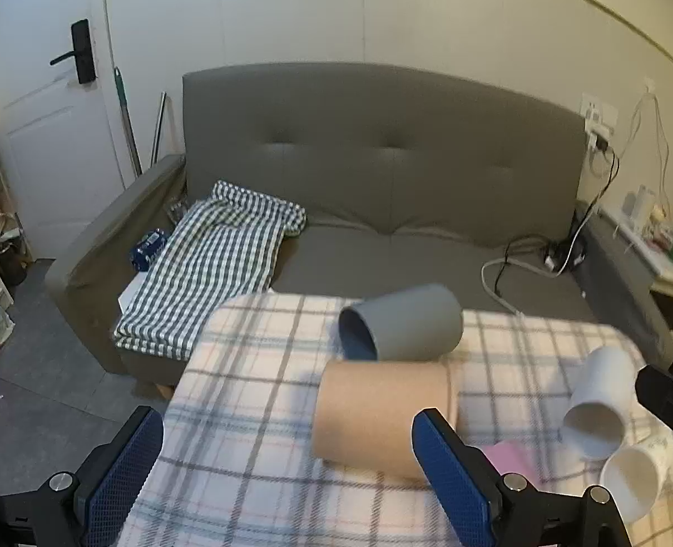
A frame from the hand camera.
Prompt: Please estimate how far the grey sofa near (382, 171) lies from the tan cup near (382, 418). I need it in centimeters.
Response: Best guess: 77 centimetres.

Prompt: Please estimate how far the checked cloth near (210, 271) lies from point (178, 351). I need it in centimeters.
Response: Best guess: 19 centimetres.

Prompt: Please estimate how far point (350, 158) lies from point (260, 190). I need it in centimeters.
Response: Best guess: 26 centimetres.

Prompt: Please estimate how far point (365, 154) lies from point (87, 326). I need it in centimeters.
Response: Best guess: 78 centimetres.

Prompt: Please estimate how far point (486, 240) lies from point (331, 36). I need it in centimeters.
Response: Best guess: 71 centimetres.

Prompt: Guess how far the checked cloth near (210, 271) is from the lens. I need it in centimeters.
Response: The checked cloth near (210, 271) sits about 69 centimetres away.

